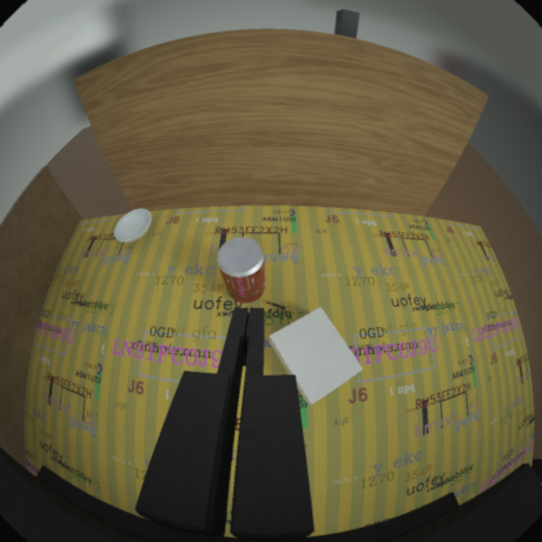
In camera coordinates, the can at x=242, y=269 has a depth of 33 cm.
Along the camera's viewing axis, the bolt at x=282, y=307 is 41 cm out.
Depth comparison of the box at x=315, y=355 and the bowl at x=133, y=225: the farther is the bowl.
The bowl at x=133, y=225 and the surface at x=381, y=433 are 73 cm apart.
